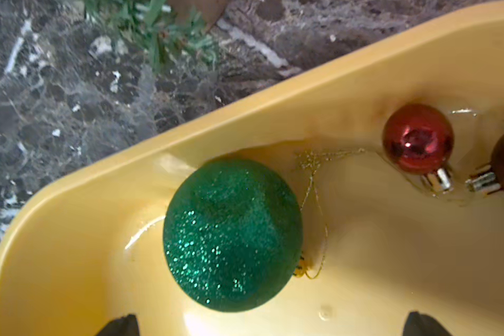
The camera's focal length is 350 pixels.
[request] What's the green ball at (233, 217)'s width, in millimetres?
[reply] 53
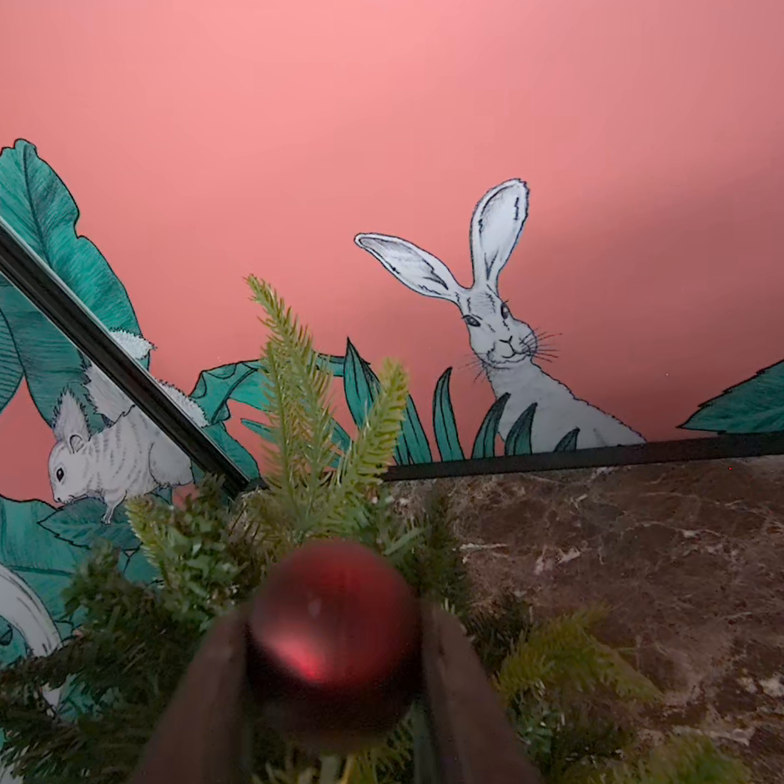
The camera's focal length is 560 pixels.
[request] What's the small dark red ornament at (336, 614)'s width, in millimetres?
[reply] 25
